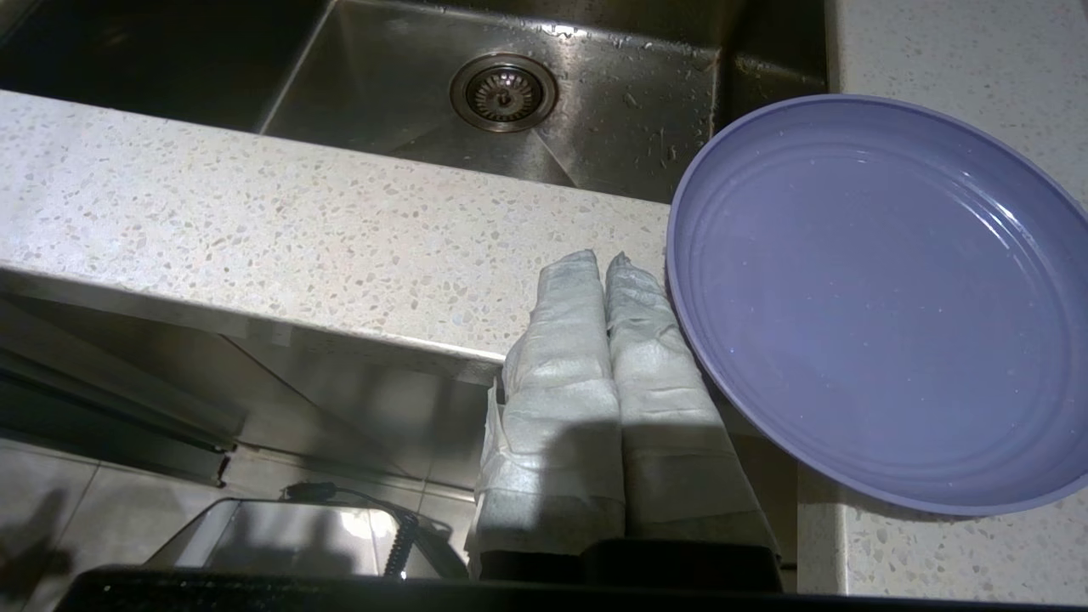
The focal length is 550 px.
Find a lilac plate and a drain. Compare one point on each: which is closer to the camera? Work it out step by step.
Lilac plate: at (878, 243), depth ≈ 26.1 cm
Drain: at (504, 86), depth ≈ 60.1 cm
Compare the depths: 26.1 < 60.1
Answer: lilac plate
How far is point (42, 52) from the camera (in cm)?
35.0
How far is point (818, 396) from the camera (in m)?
0.230
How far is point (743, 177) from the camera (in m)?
0.268
